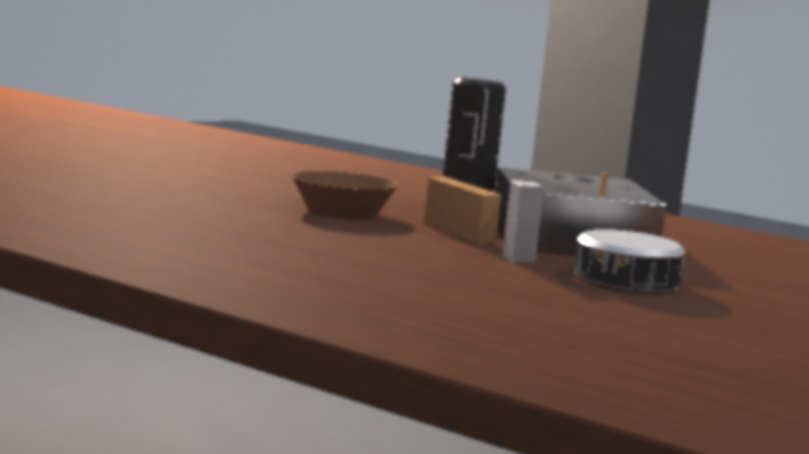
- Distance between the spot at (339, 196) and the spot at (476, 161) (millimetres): 151 millimetres
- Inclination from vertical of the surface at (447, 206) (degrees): 0°
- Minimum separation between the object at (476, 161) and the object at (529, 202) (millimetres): 166 millimetres
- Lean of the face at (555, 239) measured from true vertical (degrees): 0°
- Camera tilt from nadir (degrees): 80°
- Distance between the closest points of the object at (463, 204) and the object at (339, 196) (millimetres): 29 millimetres
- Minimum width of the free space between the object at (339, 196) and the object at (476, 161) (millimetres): 57 millimetres
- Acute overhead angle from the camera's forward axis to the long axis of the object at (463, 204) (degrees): 32°
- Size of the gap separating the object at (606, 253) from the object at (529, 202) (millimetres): 39 millimetres
